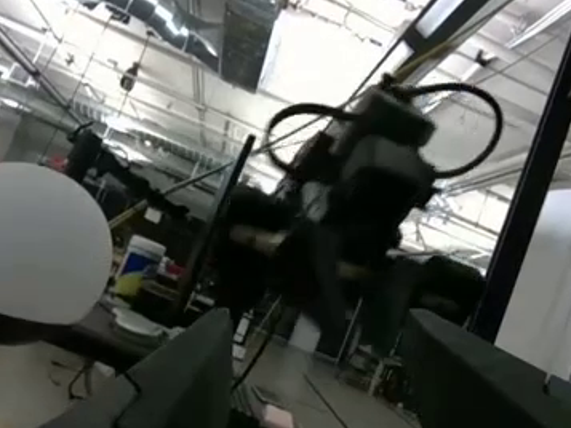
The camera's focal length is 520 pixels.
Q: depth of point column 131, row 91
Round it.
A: Maybe 527 cm.
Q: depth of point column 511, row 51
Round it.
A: Maybe 300 cm.
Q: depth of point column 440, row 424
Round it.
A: Maybe 9 cm.
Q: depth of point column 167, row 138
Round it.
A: Maybe 541 cm.
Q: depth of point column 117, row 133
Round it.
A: Maybe 535 cm.
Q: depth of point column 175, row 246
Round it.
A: Maybe 156 cm.
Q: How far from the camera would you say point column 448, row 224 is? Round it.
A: The camera is 495 cm from point column 448, row 224.
